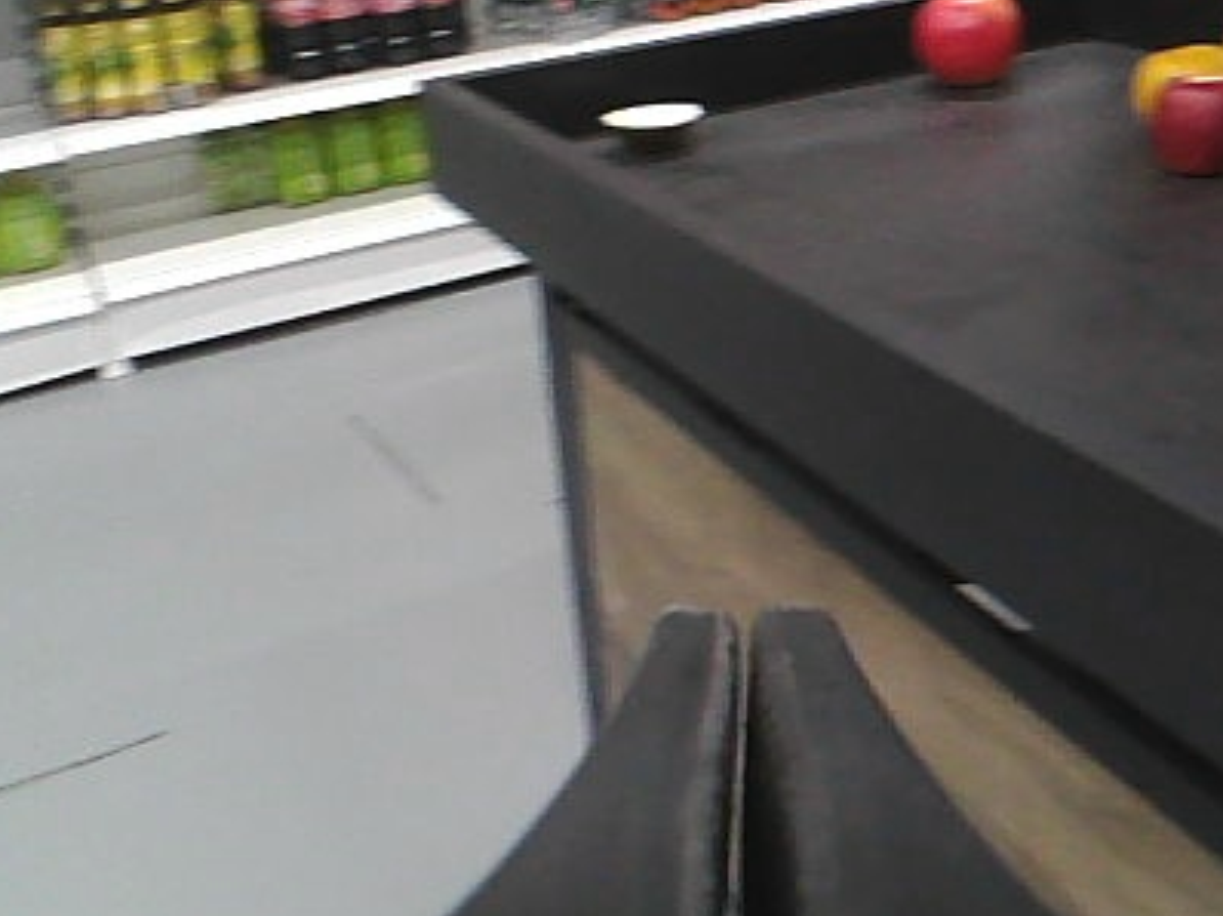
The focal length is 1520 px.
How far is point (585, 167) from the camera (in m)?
1.012
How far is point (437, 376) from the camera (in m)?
2.691
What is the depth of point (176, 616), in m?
2.014
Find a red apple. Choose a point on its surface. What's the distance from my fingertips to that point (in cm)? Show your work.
Where the fingertips would meet: pixel (739, 722), depth ≈ 12.0 cm
Red apple: pixel (969, 35), depth ≈ 139.7 cm
Forward = object depth − fingertip depth = 139.7 − 12.0 = 127.7 cm
Right of the fingertips ≈ 21.2 cm
Down from the fingertips ≈ -31.3 cm
Straight-line distance = √(forward² + right² + down²) = √(127.7² + 21.2² + (-31.3)²) = 133.2 cm
